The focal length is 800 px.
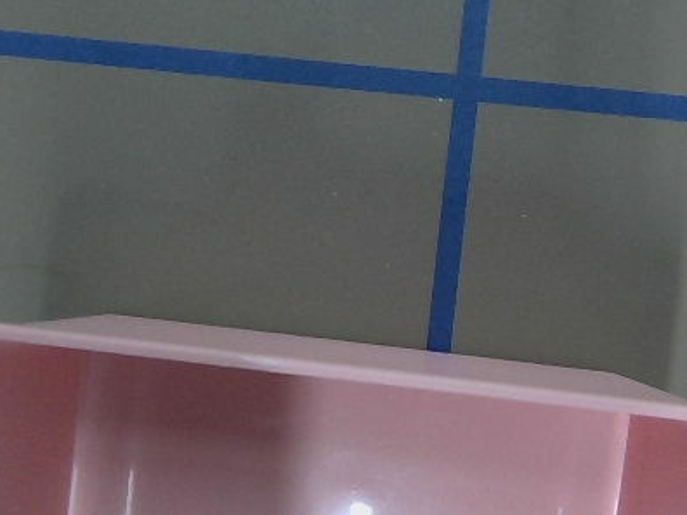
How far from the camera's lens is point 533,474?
322 mm

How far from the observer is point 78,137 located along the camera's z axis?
0.329 metres

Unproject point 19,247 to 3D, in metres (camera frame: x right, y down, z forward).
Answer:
(-0.132, -0.004, 0.333)

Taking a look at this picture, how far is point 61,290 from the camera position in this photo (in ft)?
1.091

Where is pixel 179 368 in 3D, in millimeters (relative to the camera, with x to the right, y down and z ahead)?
(-66, 45, 327)

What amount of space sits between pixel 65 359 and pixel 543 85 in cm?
21.6

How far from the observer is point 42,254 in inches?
13.08

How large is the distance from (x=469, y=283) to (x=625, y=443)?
0.089m

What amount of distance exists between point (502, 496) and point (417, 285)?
0.092m

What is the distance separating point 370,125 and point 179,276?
0.325 feet

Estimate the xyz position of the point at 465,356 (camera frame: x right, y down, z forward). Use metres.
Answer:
(0.049, 0.040, 0.321)

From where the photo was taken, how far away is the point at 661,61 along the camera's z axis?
31.5cm

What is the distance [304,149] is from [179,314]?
8.4cm

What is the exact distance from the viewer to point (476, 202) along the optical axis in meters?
0.322

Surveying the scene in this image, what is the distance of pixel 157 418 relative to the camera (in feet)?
1.080

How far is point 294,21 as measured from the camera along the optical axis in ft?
1.056

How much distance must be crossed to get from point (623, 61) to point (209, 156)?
0.560 ft

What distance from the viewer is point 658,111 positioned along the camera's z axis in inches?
12.43
